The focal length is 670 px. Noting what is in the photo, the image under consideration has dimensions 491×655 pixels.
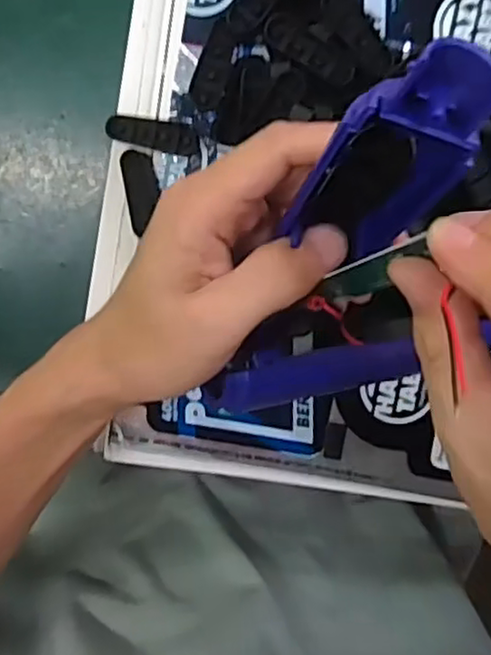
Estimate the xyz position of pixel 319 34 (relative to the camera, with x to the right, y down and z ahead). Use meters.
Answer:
(0.037, -0.145, 0.325)

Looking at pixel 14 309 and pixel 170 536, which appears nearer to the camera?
pixel 14 309

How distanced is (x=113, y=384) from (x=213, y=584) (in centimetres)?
18.5

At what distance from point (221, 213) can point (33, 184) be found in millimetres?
167

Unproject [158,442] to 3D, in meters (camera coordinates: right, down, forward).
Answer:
(-0.047, 0.062, 0.370)

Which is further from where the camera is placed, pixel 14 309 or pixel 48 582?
pixel 48 582

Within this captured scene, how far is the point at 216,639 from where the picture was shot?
0.358m

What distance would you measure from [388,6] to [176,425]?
0.812ft

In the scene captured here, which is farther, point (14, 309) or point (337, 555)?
point (337, 555)

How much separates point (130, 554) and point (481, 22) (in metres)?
0.369

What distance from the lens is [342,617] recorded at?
0.394 meters

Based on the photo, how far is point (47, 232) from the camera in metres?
0.360

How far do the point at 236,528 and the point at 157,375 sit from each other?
0.714 ft

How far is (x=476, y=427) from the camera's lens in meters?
0.210

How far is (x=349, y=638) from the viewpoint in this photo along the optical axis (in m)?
0.380

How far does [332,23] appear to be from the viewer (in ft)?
1.051

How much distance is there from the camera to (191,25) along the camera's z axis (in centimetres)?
33.9

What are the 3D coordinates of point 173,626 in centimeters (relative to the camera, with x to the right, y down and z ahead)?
(-3.9, 15.9, 37.1)

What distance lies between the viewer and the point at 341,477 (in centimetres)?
38.1

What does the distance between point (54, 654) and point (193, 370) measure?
21.4 centimetres

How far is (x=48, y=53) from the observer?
1.133 feet
